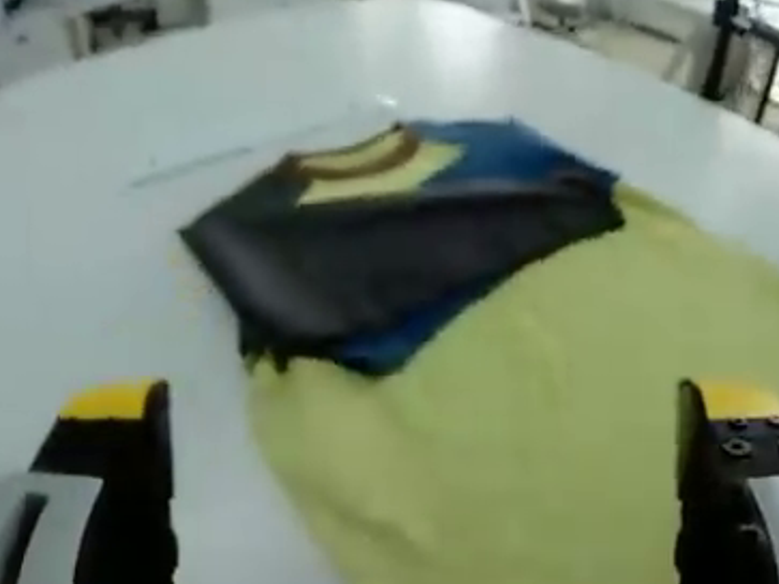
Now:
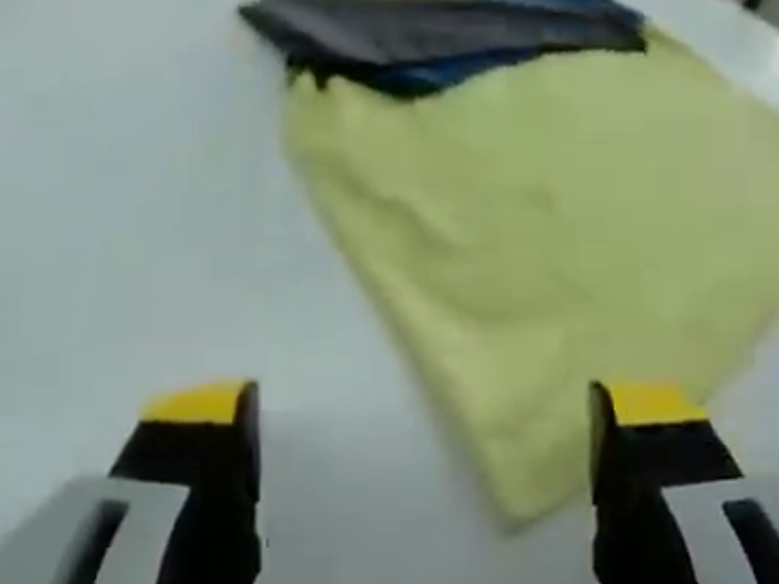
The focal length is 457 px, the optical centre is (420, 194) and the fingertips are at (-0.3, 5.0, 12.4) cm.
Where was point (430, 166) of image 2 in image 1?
[410, 468]
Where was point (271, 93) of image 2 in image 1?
[226, 356]
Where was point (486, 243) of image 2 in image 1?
[473, 557]
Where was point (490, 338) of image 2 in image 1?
out of view
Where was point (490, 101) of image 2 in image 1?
[464, 355]
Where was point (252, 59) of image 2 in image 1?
[199, 297]
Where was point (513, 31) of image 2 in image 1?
[480, 244]
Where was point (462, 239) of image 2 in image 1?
[450, 555]
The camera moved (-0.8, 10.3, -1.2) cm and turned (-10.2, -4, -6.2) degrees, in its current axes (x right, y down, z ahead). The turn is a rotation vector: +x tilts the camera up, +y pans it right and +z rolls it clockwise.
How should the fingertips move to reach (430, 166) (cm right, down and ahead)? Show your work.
In image 1: (410, 468)
Lens distortion: too large to triangulate
Estimated depth ≈ 20.5 cm
Right of the camera = (x − centre x) × depth ÷ focal length = (430 − 420) × 20.5 ÷ 457 = 0.4 cm
Down from the camera = (y − centre y) × depth ÷ focal length = (166 − 194) × 20.5 ÷ 457 = -1.3 cm
Offset = (right, down, depth) − fingertips = (0.4, -1.3, 20.5) − (-0.3, 5.0, 12.4) = (0.7, -6.3, 8.1) cm
Between the fingers? no
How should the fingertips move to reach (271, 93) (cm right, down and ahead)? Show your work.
In image 1: (226, 356)
Lens distortion: too large to triangulate
Estimated depth ≈ 24.3 cm
Right of the camera ≈ -8.4 cm
Down from the camera ≈ -5.7 cm
Offset = (right, down, depth) − fingertips = (-8.4, -5.7, 24.3) − (-0.3, 5.0, 12.4) = (-8.1, -10.7, 11.9) cm
Between the fingers? no
